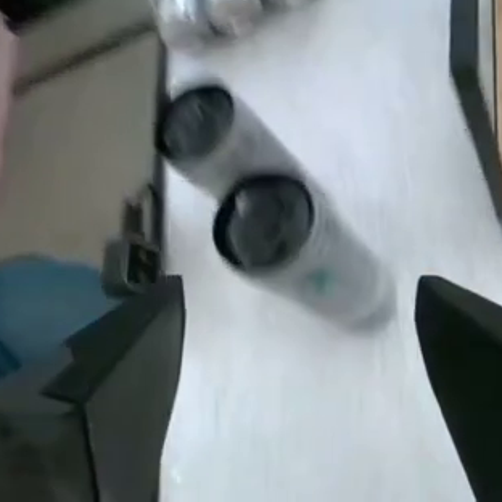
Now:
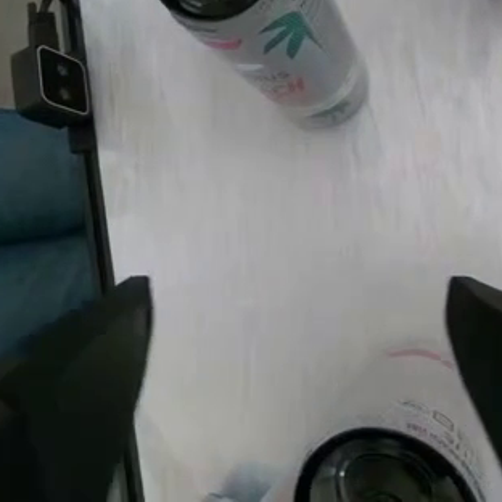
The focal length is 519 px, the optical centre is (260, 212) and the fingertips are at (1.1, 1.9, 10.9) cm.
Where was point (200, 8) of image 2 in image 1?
[250, 260]
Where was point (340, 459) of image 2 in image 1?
out of view
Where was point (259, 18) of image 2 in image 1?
[293, 270]
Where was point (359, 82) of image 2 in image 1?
[386, 293]
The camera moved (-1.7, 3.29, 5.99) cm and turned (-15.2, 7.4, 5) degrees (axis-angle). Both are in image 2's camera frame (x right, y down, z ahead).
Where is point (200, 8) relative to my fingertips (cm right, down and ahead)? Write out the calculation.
Same point in image 1: (250, 260)
Lens distortion: small
With the camera's turn undone = (250, 260) rotated by (15.2, -7.4, -5) degrees = (180, 125)
Shift in y = 125 - 8 = 117 px
Pixels from centre = 125 - 212 = -87 px
Depth = (focal length * move down - pixels from centre * move ahead) / shift = (519 * 3.29 - (-87) * 5.99) / 117 = (1707.51 - (-521.13)) / 117 = 2228.64 / 117 = 19.0 cm
Right of the camera = (x - centre x) * depth / focal length = (200 - 260) * 19.0 / 519 = -2.2 cm
Down from the camera = (y - centre y) * depth / focal length = (8 - 212) * 19.0 / 519 = -7.5 cm
From the fingertips = (right, down, depth) - fingertips = (-2.2, -7.5, 19.0) - (1.1, 1.9, 10.9) = (-3.3, -9.4, 8.1) cm
Would closing now pinch that exact spot? no
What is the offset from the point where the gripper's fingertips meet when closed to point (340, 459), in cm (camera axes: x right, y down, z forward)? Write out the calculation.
Same point in image 1: out of view, so can't triangulate
Depth by eye: about 15.5 cm
Right of the camera = (x - centre x) * depth / focal length = (340 - 260) * 15.5 / 519 = 2.4 cm
Down from the camera = (y - centre y) * depth / focal length = (459 - 212) * 15.5 / 519 = 7.4 cm
From the fingertips = (right, down, depth) - fingertips = (2.4, 7.4, 15.5) - (1.1, 1.9, 10.9) = (1.3, 5.5, 4.6) cm
Would closing now pinch that exact spot? no
